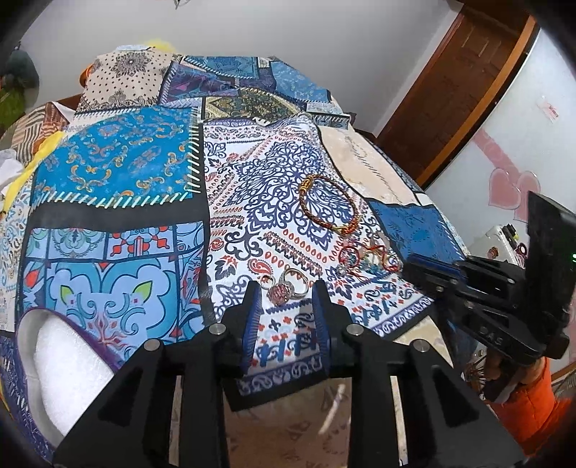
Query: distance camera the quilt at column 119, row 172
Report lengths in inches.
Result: approximately 7.1 in
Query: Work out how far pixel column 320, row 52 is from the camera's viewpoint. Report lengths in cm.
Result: approximately 118.5 cm
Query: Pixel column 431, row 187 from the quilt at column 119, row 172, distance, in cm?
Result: approximately 141.7 cm
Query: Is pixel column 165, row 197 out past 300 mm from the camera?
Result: no
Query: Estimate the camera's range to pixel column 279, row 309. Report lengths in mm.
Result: approximately 130 mm
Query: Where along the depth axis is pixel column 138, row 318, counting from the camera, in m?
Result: approximately 0.122 m
